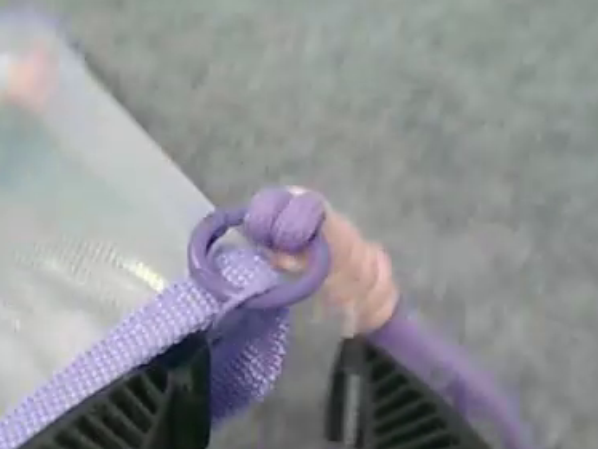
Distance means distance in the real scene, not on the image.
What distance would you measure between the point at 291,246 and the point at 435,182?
158 millimetres

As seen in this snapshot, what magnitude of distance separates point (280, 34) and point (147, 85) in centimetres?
6.4

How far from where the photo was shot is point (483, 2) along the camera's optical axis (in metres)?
0.337

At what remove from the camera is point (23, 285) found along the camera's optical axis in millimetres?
205

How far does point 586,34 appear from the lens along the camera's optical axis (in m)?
0.330

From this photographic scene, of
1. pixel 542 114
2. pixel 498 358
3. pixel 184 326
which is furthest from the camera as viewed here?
pixel 542 114

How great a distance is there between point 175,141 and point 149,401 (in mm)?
169

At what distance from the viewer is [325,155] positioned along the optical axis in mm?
270

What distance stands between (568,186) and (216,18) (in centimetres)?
15.9

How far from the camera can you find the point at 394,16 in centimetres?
32.4

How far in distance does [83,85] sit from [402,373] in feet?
0.674

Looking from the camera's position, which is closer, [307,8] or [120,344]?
[120,344]

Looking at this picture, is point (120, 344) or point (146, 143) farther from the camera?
point (146, 143)

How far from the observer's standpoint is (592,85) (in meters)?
0.309

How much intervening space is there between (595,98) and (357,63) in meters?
0.098

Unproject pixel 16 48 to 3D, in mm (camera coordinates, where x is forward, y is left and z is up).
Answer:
(283, 113, 71)

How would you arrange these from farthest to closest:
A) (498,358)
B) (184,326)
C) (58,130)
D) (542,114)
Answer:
(542,114) > (58,130) > (498,358) > (184,326)

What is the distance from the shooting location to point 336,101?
0.288m

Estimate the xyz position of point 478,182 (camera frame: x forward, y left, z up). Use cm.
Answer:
(27.0, -6.6, 1.5)

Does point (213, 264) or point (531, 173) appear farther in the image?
point (531, 173)

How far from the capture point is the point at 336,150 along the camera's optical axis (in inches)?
10.71

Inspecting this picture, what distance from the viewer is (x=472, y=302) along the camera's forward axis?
23.8 cm

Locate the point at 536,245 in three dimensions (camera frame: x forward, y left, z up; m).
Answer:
(0.255, -0.082, -0.007)
